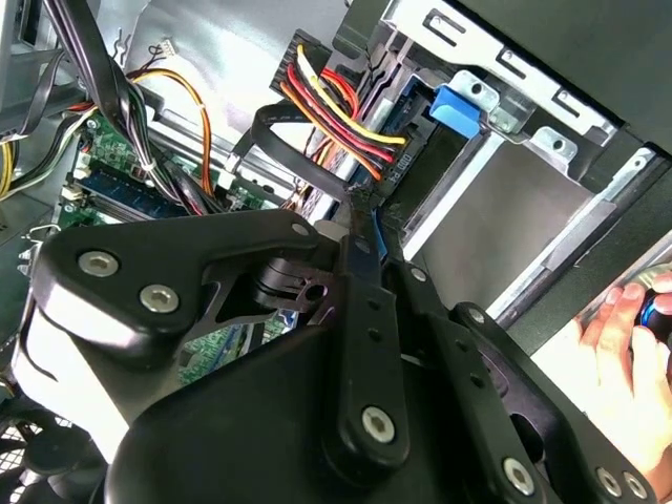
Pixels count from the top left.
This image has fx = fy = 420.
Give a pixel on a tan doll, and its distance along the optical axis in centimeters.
I can't answer that: there isn't a tan doll in the photo.
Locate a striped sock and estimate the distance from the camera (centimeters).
This photo doesn't show any striped sock.
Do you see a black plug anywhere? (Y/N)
Y
